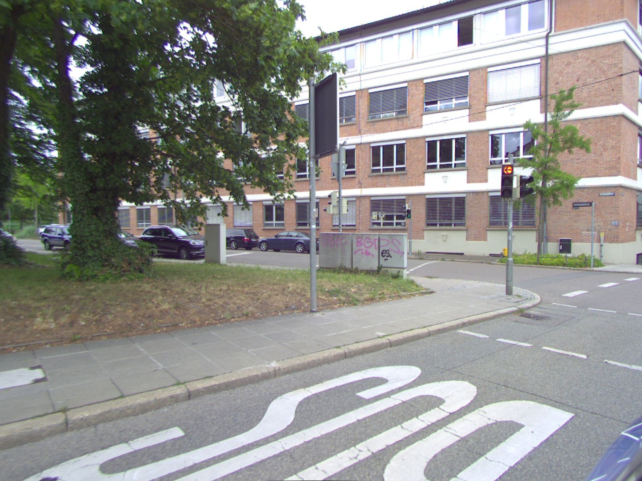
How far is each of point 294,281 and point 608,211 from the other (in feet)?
68.3

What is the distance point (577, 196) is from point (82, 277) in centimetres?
2427

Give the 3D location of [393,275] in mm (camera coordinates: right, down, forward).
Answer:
(2077, 988, 11558)

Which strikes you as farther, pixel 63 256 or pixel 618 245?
pixel 618 245

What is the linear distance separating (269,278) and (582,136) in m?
21.3

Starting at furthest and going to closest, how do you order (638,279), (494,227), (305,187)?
1. (305,187)
2. (494,227)
3. (638,279)

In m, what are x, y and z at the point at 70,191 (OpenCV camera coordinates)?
(-5.04, -0.95, 7.92)

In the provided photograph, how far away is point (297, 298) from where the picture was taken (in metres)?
7.69

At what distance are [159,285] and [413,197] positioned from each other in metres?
21.7

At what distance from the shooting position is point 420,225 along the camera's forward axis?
87.6 feet

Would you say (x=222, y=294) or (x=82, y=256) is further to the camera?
(x=82, y=256)

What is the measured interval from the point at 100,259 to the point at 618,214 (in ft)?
80.9

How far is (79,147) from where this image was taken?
25.7ft

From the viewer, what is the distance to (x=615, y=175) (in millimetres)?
21633

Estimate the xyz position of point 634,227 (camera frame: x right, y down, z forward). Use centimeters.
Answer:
(1801, -72, 2322)

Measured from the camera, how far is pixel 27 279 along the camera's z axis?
8.05 meters

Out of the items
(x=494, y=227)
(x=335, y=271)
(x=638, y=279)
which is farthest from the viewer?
(x=494, y=227)

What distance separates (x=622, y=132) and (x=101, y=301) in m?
25.6

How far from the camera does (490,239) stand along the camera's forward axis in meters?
24.7

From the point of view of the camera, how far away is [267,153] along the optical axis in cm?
892

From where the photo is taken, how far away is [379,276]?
11.2 m

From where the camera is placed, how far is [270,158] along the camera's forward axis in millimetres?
9887

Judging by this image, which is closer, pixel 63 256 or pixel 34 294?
pixel 34 294
